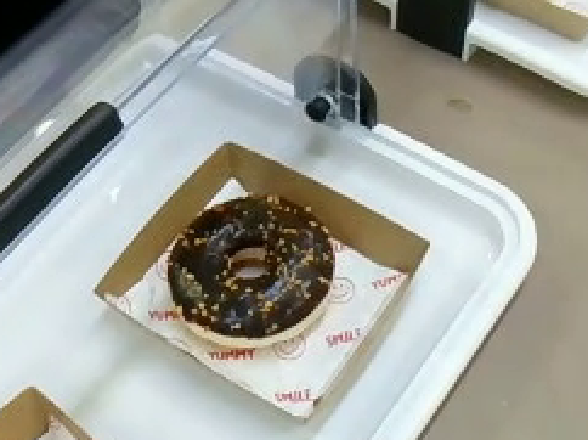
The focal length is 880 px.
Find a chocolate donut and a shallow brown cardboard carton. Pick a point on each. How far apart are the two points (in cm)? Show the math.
Chocolate donut: pixel (251, 268), depth ≈ 48.5 cm
Shallow brown cardboard carton: pixel (23, 419), depth ≈ 45.5 cm
Gap across the image ≈ 14.6 cm
Depth gap = 48.5 - 45.5 = 3.0 cm
Distance = √(gap across the image² + depth gap²) = √(14.6² + 3.0²) = 14.9 cm
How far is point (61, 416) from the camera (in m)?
0.45
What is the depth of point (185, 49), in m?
0.35
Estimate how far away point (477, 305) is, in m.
0.47
